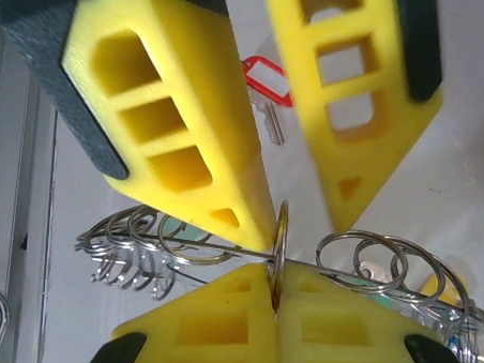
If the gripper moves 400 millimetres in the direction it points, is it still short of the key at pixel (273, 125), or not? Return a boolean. false
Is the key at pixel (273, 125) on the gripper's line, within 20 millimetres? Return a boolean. false
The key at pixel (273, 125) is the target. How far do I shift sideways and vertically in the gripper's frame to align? left: 1 millimetre, down: 41 millimetres
